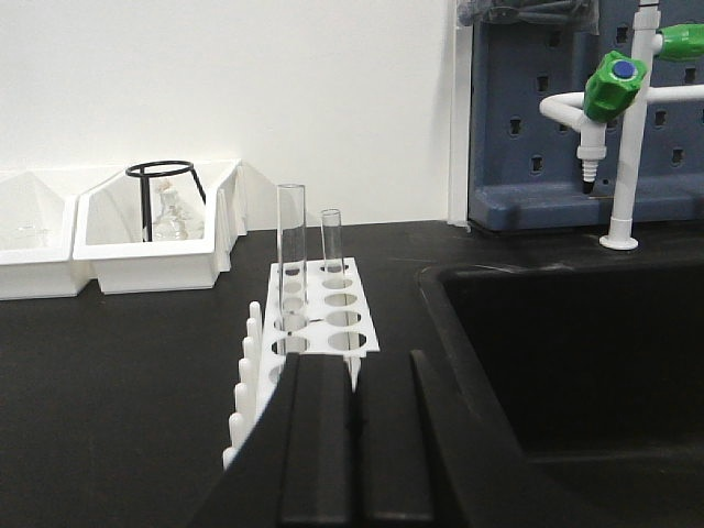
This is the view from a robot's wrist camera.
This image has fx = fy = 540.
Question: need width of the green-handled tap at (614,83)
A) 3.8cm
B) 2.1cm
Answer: A

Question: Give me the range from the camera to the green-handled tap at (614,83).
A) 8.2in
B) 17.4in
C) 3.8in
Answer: B

